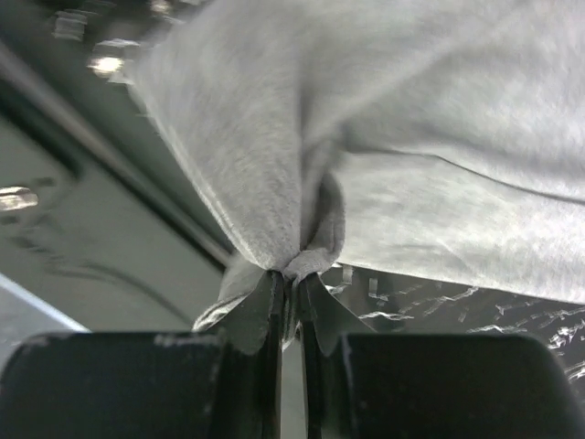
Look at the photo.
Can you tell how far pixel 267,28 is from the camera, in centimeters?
About 16.1 cm from the camera.
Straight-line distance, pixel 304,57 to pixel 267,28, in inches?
Best guess: 0.8 in.
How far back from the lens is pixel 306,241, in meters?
Its depth is about 0.142 m.
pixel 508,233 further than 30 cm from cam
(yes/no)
no
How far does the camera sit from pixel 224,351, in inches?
Somewhere near 1.6 in.
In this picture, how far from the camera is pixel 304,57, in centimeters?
16.7 cm, roughly.
